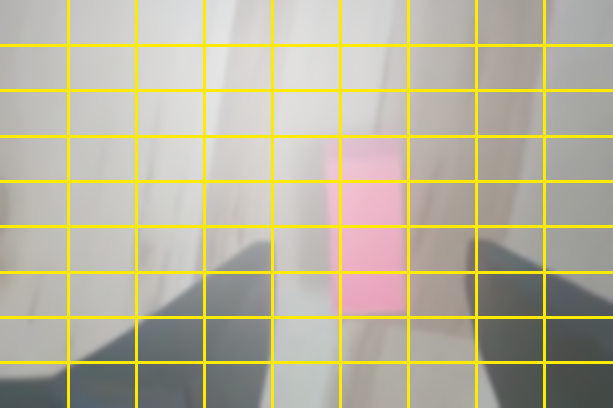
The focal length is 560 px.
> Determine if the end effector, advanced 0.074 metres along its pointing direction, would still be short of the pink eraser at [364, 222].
No.
